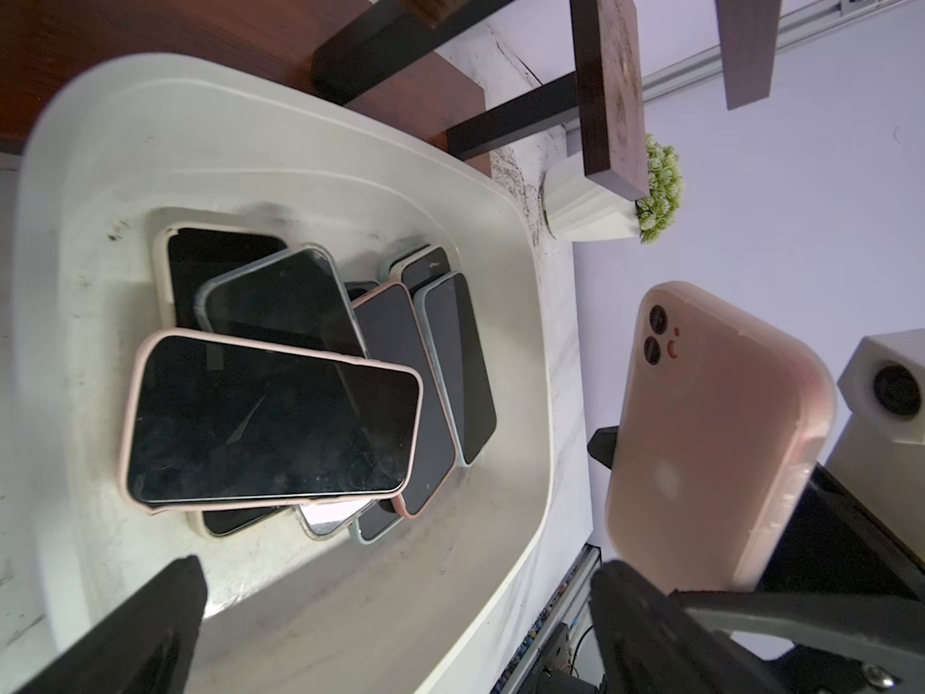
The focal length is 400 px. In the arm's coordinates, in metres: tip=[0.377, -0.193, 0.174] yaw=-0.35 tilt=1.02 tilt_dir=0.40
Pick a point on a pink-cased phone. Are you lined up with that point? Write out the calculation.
Pink-cased phone: at (730, 395)
Going straight down, the gripper lands at: (172, 504)
Error right in the image: about 0.105 m
Error up in the image: about 0.043 m
Image right, in the arm's axes = (cos(yaw), sin(yaw)) = (cos(-0.35), sin(-0.35)) = (0.939, -0.343)
Image up, in the arm's axes = (-sin(yaw), cos(yaw)) = (0.343, 0.939)
Move = error right * image right + error up * image up = 0.105 * (0.939, -0.343) + 0.043 * (0.343, 0.939) = (0.113, 0.004) m
Target = tip + move = (0.377, -0.193) + (0.113, 0.004) = (0.490, -0.189) m
Distance to move = sqrt(0.113^2 + 0.004^2) = 0.113 m
Lined up (within 0.02 m)? 0.113 >= 0.02, so no
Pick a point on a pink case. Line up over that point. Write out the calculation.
Pink case: at (158, 335)
Going straight down, the gripper lands at: (172, 504)
Error right in the image: about -0.015 m
Error up in the image: about 0.070 m
Image right, in the arm's axes = (cos(yaw), sin(yaw)) = (cos(-0.35), sin(-0.35)) = (0.939, -0.343)
Image up, in the arm's axes = (-sin(yaw), cos(yaw)) = (0.343, 0.939)
Move = error right * image right + error up * image up = -0.015 * (0.939, -0.343) + 0.070 * (0.343, 0.939) = (0.010, 0.071) m
Target = tip + move = (0.377, -0.193) + (0.010, 0.071) = (0.387, -0.122) m
Distance to move = sqrt(0.010^2 + 0.071^2) = 0.072 m
Lined up already (within 0.02 m)? 0.072 >= 0.02, so no
